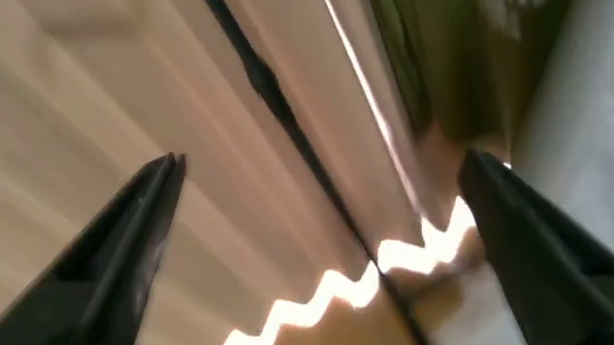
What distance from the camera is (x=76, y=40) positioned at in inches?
21.62

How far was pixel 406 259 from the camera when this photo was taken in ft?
3.315

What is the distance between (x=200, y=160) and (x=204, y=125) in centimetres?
7.2

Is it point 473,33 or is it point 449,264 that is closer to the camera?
point 473,33

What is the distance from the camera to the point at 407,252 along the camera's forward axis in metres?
1.024

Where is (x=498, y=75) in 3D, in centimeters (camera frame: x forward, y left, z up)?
(60.3, -29.7, 15.1)

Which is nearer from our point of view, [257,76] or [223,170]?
[257,76]

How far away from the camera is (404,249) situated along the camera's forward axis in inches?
40.22

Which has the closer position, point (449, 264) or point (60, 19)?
point (60, 19)

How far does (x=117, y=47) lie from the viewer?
592mm

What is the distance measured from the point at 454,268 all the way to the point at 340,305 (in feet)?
1.065

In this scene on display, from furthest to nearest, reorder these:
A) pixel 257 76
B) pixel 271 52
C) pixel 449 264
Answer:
pixel 449 264, pixel 271 52, pixel 257 76

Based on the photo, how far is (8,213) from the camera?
0.629 metres

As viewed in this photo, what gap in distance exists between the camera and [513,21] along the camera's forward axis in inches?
19.96

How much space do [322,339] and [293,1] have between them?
0.849 m

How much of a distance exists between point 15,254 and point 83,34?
0.441 metres

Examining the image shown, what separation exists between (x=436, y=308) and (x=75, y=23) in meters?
0.975

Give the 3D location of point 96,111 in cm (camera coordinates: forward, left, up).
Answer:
(61.1, 34.6, 10.0)

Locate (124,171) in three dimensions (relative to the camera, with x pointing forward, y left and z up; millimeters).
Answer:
(693, 340, 2)

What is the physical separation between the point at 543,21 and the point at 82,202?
776 mm

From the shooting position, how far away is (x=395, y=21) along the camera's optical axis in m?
0.686

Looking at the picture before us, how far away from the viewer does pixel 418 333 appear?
0.944m

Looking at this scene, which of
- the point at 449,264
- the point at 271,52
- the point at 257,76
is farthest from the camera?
the point at 449,264
